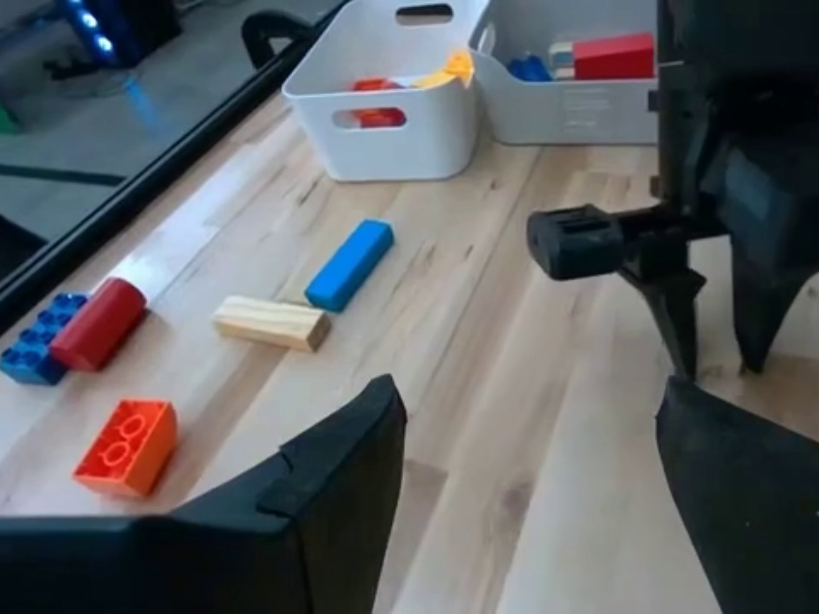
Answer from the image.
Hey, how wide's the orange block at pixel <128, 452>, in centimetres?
roughly 4.0 cm
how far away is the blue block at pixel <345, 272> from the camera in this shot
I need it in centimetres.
roughly 37.0 cm
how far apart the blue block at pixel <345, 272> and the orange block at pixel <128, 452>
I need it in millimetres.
roughly 161 mm
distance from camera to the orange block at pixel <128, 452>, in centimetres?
roughly 29.0 cm
